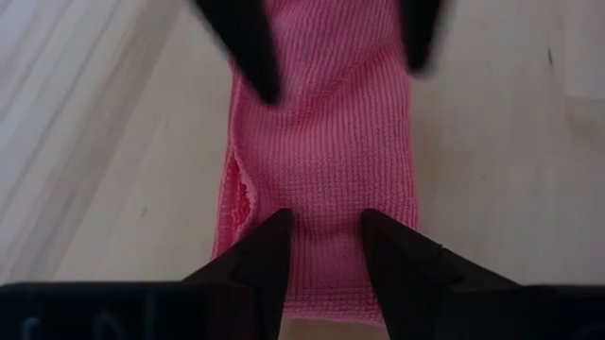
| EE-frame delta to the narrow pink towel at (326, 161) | left 0 cm; up 2 cm; forward 2 cm |
